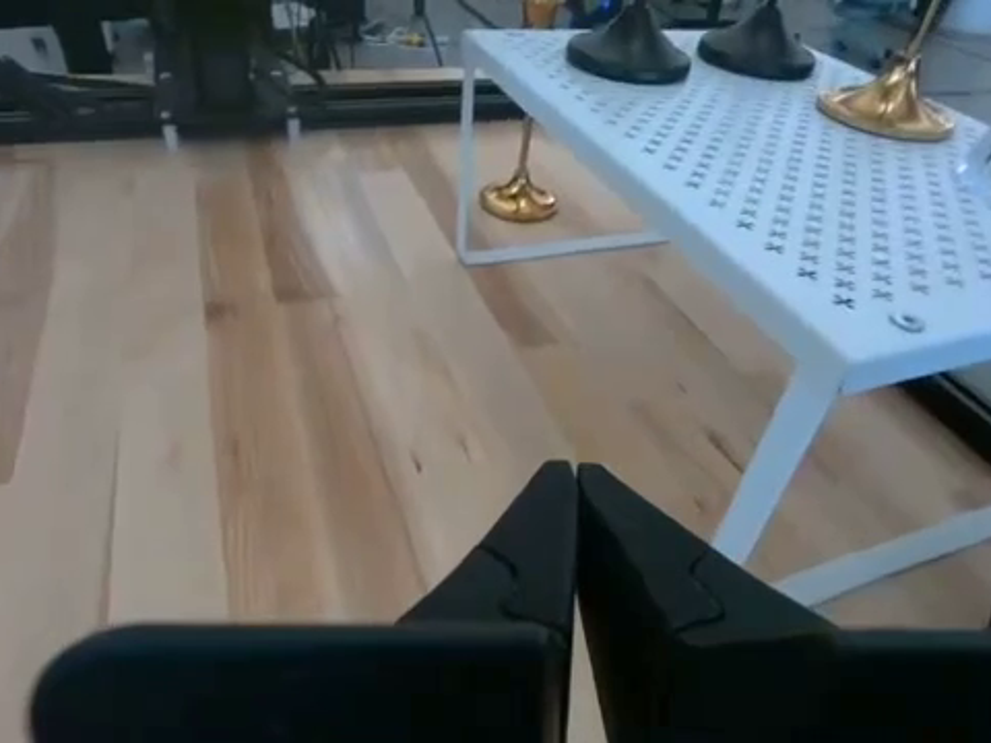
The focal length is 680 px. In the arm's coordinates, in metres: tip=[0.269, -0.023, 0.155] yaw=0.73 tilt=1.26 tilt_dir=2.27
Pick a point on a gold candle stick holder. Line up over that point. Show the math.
Gold candle stick holder: pixel (878, 106)
Spot straight below the gripper: below the picture
Error right in the picture: about 0.166 m
Error up in the picture: about 0.259 m
Picture right, in the arm's axes = (cos(yaw), sin(yaw)) = (cos(0.73), sin(0.73)) = (0.745, 0.667)
Picture up, in the arm's axes = (-sin(yaw), cos(yaw)) = (-0.667, 0.745)
Move = error right * picture right + error up * picture up = 0.166 * (0.745, 0.667) + 0.259 * (-0.667, 0.745) = (-0.049, 0.304) m
New position = tip + move = (0.269, -0.023) + (-0.049, 0.304) = (0.220, 0.281) m
Distance to move = sqrt((-0.049)^2 + 0.304^2) = 0.308 m
Lined up before moving (within 0.02 m)? 0.308 >= 0.02, so no
